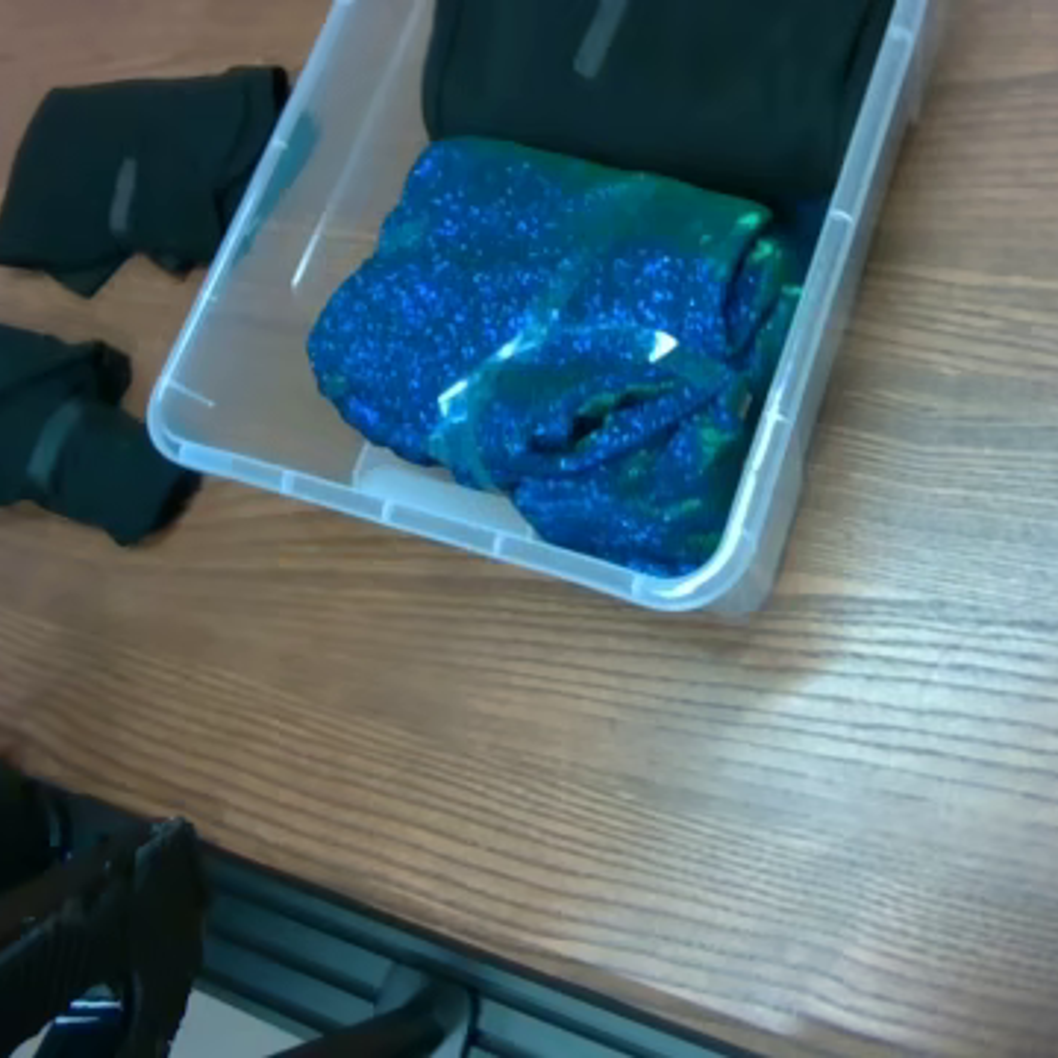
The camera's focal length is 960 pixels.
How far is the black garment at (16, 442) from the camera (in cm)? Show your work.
Real span ≈ 10.4 cm
Edge pixels: (2, 502), (41, 337)
Span in the image = √((41 − 2)² + (502 − 337)²) = 170 px
Depth = focal length × real span ÷ span in the image = 960 × 10.4 ÷ 170 = 58.7 cm
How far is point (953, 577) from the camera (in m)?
0.43
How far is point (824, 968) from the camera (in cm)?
39.8
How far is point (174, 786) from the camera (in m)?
0.52
